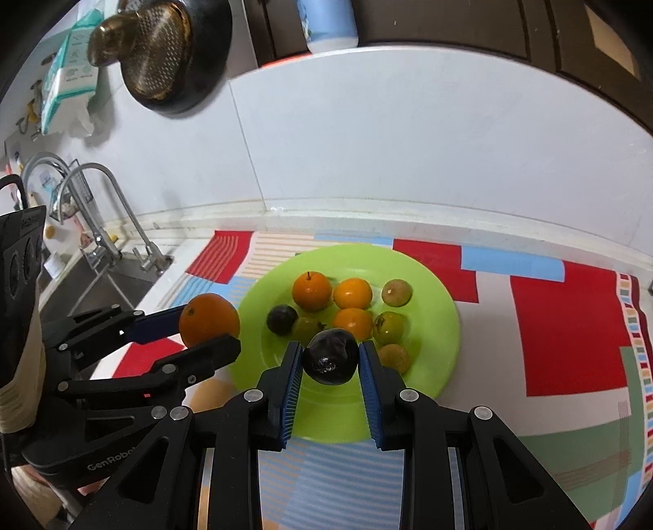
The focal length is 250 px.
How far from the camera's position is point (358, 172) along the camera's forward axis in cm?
27.4

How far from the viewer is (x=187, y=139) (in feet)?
0.960

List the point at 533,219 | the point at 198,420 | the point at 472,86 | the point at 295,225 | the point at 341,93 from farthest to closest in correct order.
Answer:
the point at 295,225 → the point at 533,219 → the point at 341,93 → the point at 472,86 → the point at 198,420

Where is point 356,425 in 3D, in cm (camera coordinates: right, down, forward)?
(1.8, 10.4, 15.8)

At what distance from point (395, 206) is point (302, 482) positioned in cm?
30.0

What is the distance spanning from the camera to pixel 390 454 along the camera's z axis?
151 millimetres

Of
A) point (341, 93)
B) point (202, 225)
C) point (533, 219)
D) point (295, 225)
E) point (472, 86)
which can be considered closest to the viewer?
point (472, 86)

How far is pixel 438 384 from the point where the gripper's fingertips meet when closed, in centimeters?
9.9

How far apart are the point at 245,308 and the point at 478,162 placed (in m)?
0.298

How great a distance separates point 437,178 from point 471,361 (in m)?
0.196

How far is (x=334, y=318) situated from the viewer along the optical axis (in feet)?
0.734

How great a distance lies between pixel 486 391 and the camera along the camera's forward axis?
16.9cm

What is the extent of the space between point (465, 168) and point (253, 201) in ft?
0.955

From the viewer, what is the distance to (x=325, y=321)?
0.245m

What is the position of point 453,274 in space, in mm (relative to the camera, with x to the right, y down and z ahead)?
(141, -7, 263)

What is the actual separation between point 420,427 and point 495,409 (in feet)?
0.530

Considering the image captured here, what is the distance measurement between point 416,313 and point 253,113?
29.4 centimetres

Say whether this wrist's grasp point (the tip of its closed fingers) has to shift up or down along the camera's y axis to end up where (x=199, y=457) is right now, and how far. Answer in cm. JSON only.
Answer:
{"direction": "down", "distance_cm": 1.8}

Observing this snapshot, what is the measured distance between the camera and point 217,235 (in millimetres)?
385

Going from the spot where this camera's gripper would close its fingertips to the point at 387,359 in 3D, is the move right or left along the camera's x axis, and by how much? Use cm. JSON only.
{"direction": "right", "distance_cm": 4.3}

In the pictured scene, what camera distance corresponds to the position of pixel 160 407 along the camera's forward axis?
7.1 cm

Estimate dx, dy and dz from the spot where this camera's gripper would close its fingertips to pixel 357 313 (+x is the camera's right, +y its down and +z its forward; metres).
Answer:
(0.022, -0.008, 0.083)

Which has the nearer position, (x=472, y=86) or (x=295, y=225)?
(x=472, y=86)

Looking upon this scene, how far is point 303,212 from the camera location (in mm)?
332

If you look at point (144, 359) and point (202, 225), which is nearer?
point (144, 359)

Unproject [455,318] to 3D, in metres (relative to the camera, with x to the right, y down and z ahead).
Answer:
(0.112, 0.034, 0.204)

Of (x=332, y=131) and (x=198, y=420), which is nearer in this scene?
(x=198, y=420)
